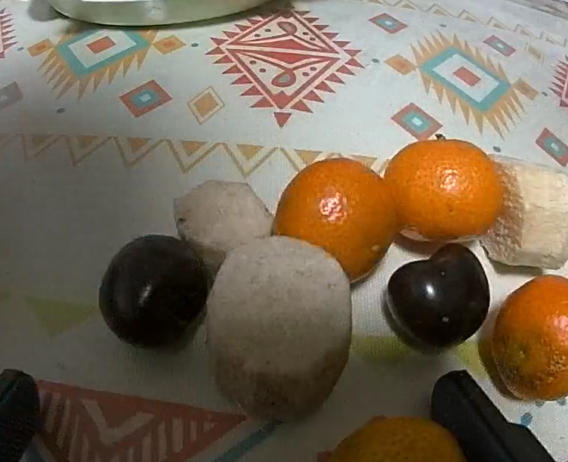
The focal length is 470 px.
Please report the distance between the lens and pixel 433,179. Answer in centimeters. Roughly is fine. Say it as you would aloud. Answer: twelve centimetres
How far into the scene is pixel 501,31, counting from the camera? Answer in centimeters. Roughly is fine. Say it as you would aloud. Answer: twenty-six centimetres
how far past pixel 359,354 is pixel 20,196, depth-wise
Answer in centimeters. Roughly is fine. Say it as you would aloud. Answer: two centimetres
